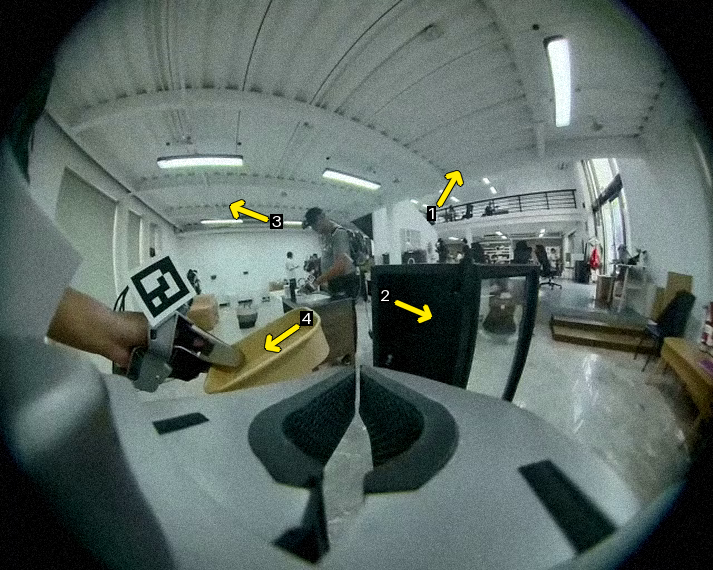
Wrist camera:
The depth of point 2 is 2.7 feet.
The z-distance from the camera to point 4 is 0.8 feet.
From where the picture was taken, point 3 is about 12.2 feet away.
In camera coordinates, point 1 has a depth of 8.8 feet.
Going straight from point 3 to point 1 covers 17.9 feet.
